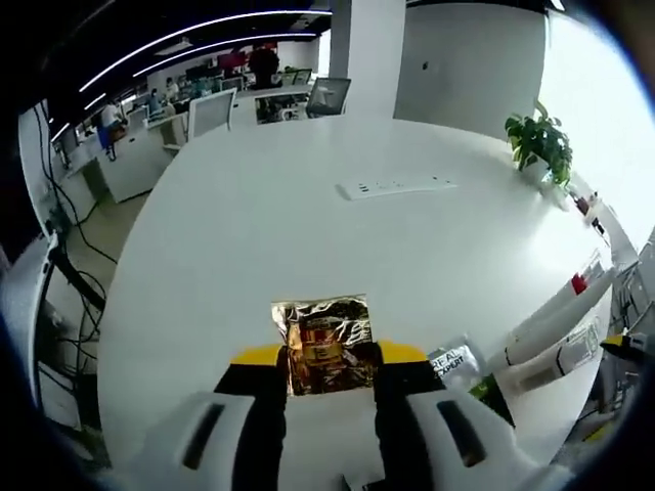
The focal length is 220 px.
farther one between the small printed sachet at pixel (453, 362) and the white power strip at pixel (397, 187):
the white power strip
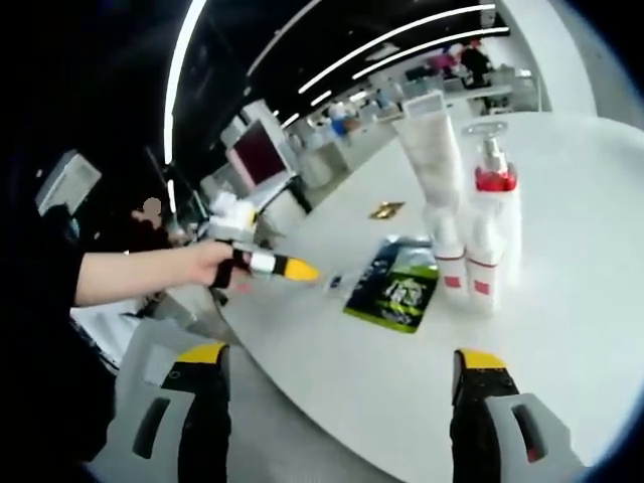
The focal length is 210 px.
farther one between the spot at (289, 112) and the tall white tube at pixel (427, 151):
the spot at (289, 112)
